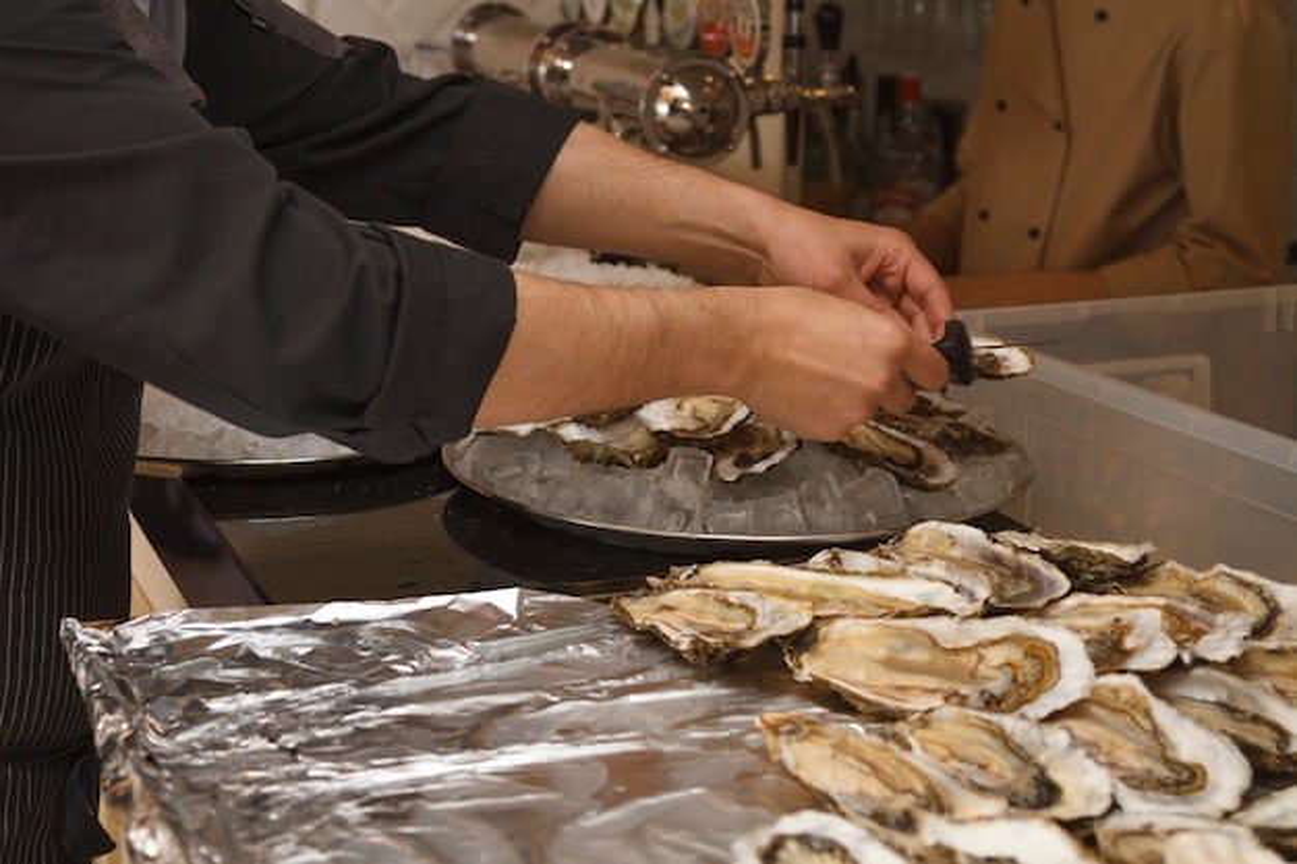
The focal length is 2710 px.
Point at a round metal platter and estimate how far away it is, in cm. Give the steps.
Location: (707, 539)
Edge pixels: (454, 477), (1014, 498)
Apparent span = √((1014 − 454)² + (498 − 477)²) = 560 px
Real span ≈ 35.3 cm
Distance from the camera = focal length × real span / apparent span = 2710 × 35.3 / 560 = 170.8 cm
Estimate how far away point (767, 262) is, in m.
1.865
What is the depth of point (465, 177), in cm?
187.6
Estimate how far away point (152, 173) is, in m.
1.385
